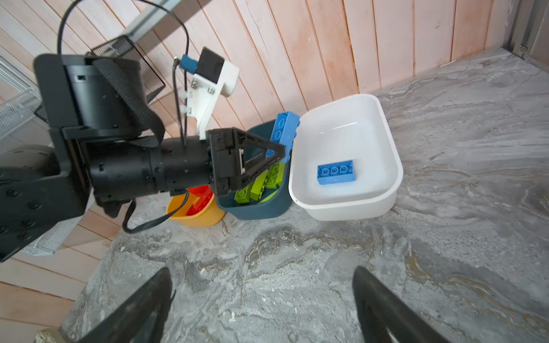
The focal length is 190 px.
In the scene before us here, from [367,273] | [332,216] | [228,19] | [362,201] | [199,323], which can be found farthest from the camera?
[228,19]

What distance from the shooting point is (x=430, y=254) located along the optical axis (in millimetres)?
243

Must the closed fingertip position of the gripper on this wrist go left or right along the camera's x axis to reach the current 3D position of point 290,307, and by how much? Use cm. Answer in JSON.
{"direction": "right", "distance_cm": 4.0}

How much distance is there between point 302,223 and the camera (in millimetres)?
361

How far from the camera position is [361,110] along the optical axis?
40.9 cm

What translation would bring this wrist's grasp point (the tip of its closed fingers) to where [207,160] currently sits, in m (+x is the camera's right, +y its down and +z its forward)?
(-0.061, -0.059, 0.112)

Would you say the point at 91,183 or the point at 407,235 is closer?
the point at 91,183

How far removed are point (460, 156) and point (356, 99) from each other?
0.193 metres

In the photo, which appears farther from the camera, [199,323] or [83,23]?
[83,23]

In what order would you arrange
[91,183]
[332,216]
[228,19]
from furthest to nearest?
[228,19]
[332,216]
[91,183]

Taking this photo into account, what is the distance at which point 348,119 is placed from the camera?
0.432 metres

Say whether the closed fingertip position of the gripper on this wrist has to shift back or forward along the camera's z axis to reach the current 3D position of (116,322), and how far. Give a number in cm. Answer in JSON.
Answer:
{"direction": "back", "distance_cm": 3.2}

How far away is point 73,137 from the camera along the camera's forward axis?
0.482 ft

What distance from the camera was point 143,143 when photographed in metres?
0.189

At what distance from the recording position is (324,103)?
1.796 feet

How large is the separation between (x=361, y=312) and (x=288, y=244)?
27.3cm

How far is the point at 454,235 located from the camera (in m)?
0.243

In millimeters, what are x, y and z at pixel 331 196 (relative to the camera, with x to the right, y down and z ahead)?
(129, 48, 362)

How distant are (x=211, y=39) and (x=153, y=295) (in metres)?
0.550

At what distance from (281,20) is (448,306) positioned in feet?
1.764

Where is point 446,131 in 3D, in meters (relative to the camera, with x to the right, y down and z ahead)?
(0.314, -0.060, 0.328)

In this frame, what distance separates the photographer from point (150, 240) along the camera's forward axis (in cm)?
58.8

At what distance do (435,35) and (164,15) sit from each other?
23.31 inches

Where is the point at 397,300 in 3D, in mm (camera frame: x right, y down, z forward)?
(49, 45, 70)

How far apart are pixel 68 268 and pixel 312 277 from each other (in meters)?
0.815

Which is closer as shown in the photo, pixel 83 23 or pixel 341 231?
pixel 341 231

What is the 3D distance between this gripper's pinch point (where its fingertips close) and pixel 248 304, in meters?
0.279
